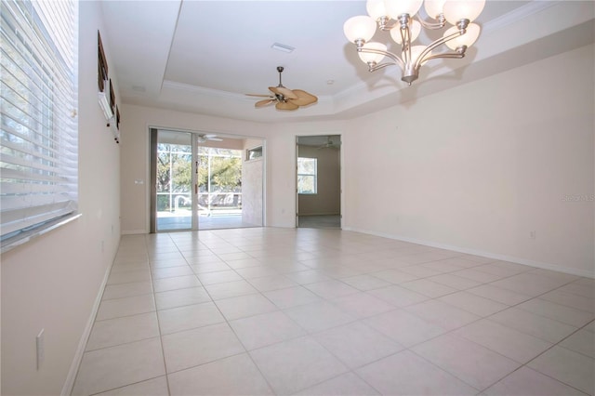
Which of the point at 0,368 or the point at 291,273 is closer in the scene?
the point at 0,368

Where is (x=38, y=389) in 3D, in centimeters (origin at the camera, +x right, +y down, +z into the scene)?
(-94, 70, 105)

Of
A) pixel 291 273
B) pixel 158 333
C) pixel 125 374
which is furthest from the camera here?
pixel 291 273

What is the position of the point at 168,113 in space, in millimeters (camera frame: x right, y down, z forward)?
(-2823, -1845, 6336)

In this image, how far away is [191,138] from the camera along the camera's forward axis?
670cm

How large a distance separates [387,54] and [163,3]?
2.24m

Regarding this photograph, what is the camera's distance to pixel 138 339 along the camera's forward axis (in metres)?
1.87

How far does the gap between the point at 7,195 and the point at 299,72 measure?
488 cm

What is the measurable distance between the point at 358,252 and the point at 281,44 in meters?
3.30

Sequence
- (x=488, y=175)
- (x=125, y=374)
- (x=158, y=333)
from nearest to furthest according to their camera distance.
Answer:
(x=125, y=374) → (x=158, y=333) → (x=488, y=175)

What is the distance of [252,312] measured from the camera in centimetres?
229

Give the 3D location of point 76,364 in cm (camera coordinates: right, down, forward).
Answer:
(-119, 90, 156)

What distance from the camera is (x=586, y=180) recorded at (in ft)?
11.0

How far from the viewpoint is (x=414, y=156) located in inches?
215

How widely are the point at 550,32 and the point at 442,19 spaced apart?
1.76m

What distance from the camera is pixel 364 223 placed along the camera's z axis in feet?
21.9

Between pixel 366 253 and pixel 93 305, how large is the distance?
3.49 m

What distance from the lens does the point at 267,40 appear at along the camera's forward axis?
4.03 m

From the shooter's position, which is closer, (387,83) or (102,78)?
(102,78)

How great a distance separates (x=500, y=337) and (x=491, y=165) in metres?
3.06

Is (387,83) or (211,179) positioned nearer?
(387,83)

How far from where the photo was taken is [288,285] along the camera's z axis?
293 centimetres

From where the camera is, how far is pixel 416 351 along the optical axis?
1769 millimetres
